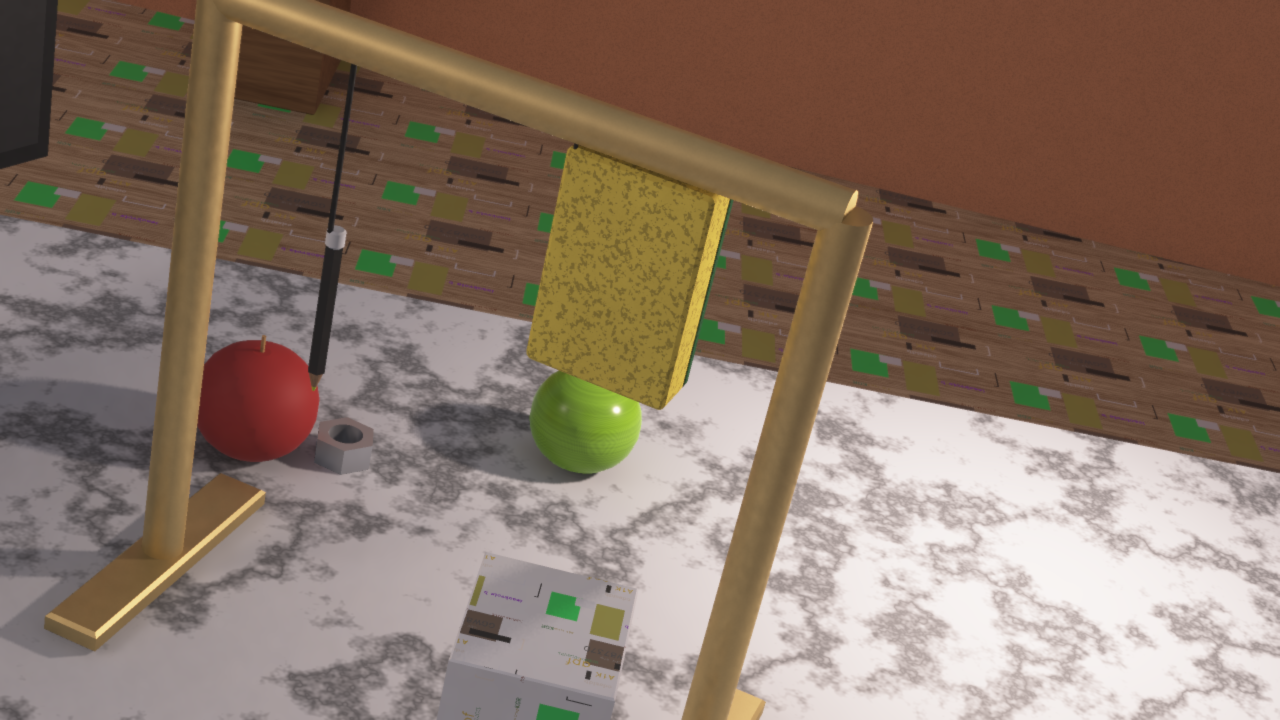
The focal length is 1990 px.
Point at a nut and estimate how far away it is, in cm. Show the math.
Location: (344, 445)
Opposite edges: (317, 442), (371, 449)
Apparent span = √((371 − 317)² + (449 − 442)²) = 54 px
True span ≈ 3.1 cm
Depth = focal length × true span / apparent span = 1990 × 3.1 / 54 = 114.2 cm
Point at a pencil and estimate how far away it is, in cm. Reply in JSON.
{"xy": [326, 304], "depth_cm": 94.7}
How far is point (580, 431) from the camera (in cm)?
118.0
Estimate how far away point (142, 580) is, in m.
1.02
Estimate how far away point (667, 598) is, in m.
1.12
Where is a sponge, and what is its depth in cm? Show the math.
Location: (626, 277)
Opposite edges: (545, 258), (707, 299)
Apparent span = √((707 − 545)² + (299 − 258)²) = 167 px
True span ≈ 7.5 cm
Depth = focal length × true span / apparent span = 1990 × 7.5 / 167 = 89.4 cm
